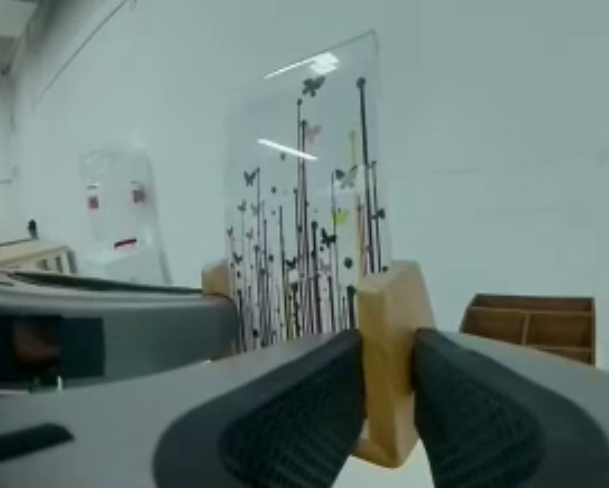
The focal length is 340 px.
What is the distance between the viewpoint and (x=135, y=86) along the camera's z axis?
152.8 cm

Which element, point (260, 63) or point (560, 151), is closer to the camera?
point (560, 151)

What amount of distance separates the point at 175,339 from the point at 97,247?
1721 mm

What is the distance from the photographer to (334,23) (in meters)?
0.797

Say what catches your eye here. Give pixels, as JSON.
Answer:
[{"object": "pane", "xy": [307, 182]}]

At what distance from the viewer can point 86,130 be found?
2052mm

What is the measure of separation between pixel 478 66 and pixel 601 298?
608 millimetres

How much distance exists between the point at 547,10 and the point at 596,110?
0.814ft

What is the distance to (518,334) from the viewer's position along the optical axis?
44.9cm

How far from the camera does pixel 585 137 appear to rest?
517 mm

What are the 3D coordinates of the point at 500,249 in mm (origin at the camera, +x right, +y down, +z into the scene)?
(445, 29, 703)

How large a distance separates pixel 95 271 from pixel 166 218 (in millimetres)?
408

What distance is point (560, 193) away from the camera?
0.584 meters

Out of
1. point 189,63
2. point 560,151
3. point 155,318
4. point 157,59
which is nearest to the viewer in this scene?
point 155,318

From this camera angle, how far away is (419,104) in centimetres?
72.1

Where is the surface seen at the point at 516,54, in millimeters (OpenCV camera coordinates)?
(443, -395, 549)

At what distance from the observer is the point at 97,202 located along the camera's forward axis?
1468mm

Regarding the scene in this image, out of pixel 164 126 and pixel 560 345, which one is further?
pixel 164 126
